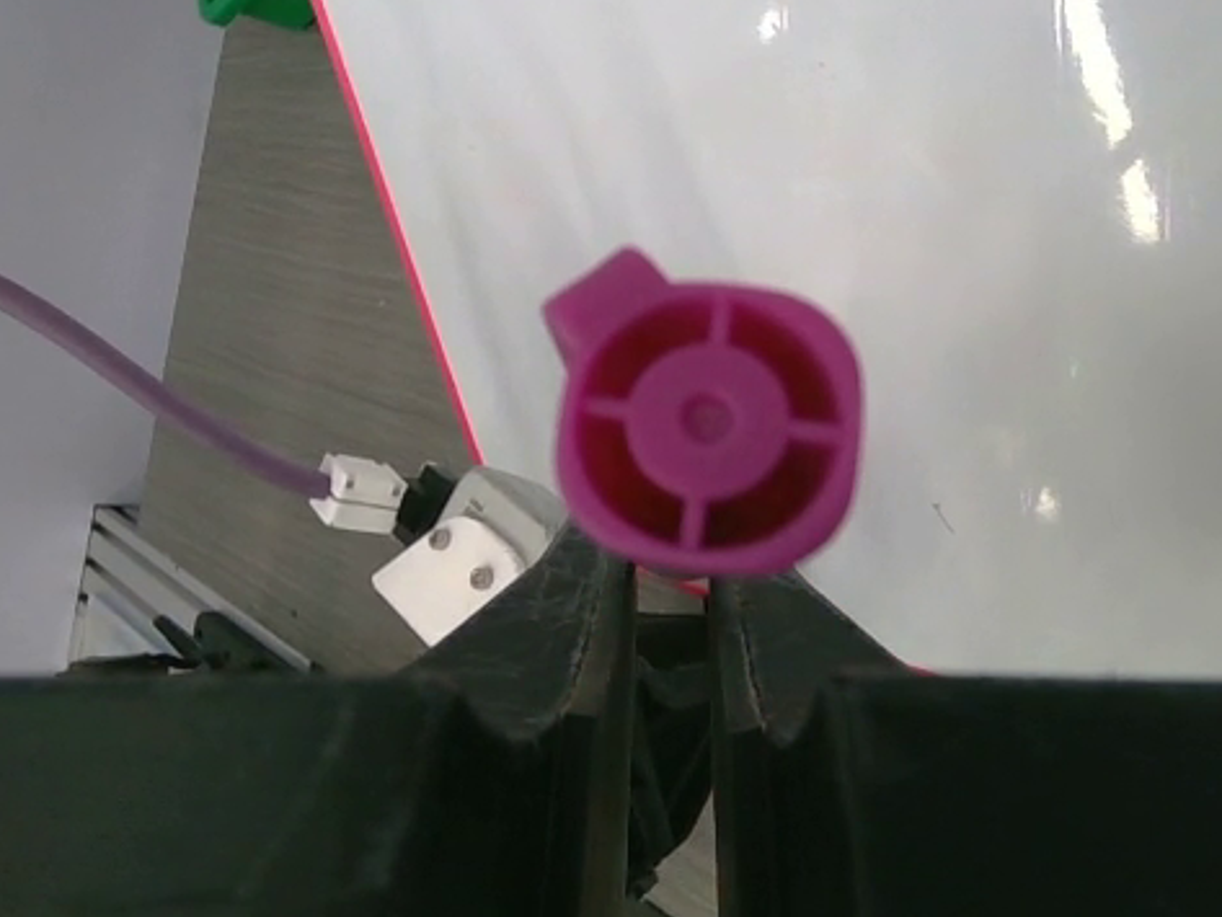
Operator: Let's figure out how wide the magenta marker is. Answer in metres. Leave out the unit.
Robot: 0.021
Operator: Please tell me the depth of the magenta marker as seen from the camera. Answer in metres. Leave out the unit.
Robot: 0.070
